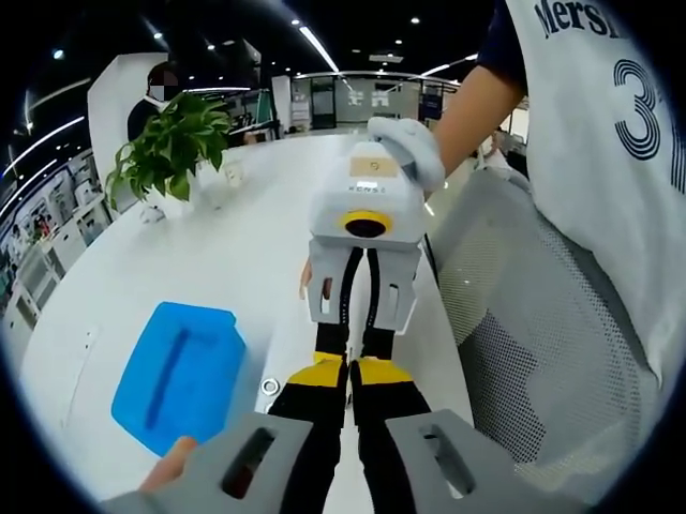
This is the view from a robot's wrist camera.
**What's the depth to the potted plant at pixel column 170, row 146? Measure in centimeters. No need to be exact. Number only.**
32

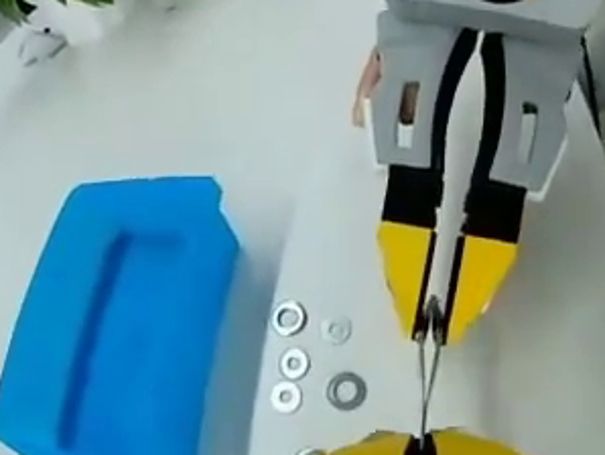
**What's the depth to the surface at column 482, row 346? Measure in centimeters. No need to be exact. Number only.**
19

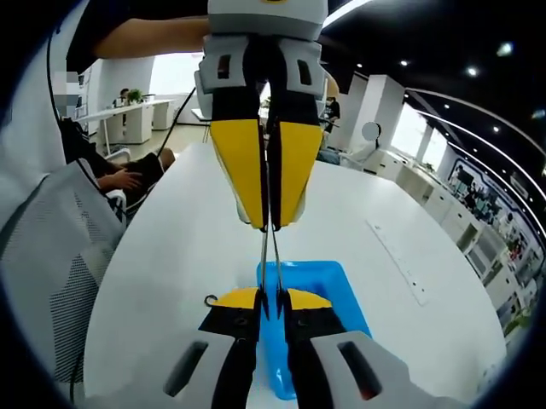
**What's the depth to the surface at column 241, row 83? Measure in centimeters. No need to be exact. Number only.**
7

